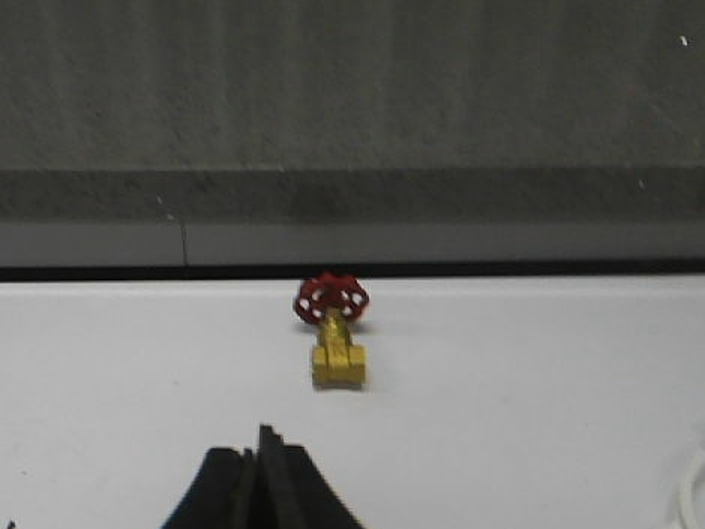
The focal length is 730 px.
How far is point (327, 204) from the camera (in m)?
0.534
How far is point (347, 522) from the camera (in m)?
0.095
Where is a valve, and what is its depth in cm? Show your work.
Location: (330, 300)
Opposite edges: (331, 273), (331, 384)
Size in pixels = 384 - 273 = 111 px
Real size ~ 7.6 cm
Depth = focal length * real size / size in pixels = 730 * 7.6 / 111 = 50.0 cm
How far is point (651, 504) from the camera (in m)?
0.404
